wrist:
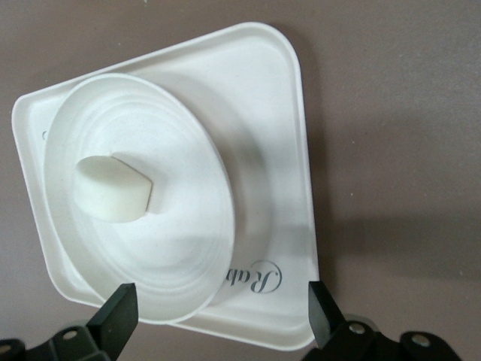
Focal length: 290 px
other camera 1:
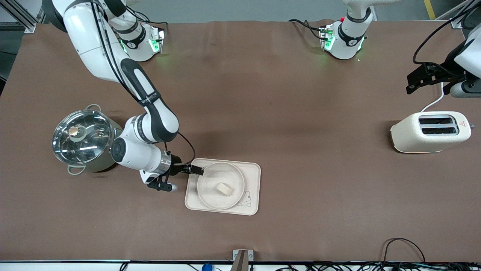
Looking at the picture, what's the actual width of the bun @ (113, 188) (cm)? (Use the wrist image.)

Roughly 5.5 centimeters.

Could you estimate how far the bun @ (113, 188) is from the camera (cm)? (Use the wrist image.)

Roughly 20.9 centimeters.

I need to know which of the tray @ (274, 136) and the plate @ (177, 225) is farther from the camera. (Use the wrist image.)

The plate.

